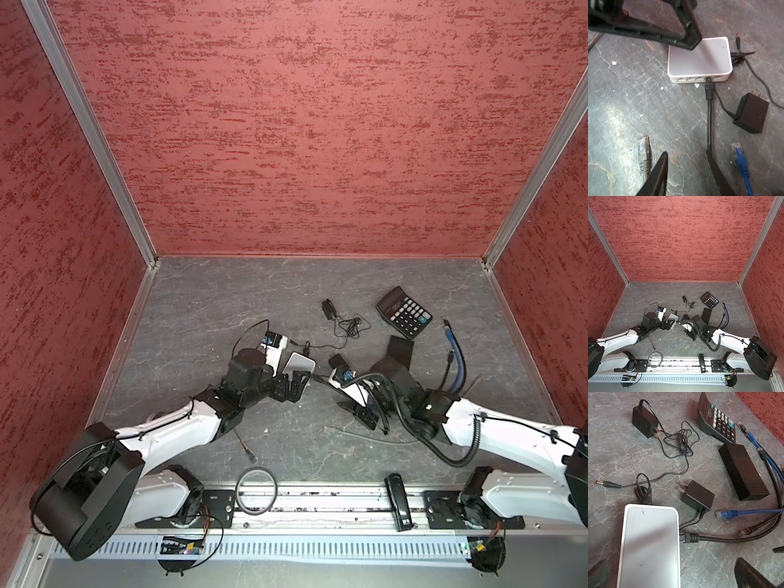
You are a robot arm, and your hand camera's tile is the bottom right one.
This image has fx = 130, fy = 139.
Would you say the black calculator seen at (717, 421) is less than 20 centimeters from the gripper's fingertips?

nope

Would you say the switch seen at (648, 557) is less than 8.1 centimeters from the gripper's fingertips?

yep

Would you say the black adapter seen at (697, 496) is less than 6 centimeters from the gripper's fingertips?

nope

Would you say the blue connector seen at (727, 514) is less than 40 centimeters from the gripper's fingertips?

yep

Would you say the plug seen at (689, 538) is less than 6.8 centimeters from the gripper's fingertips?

nope

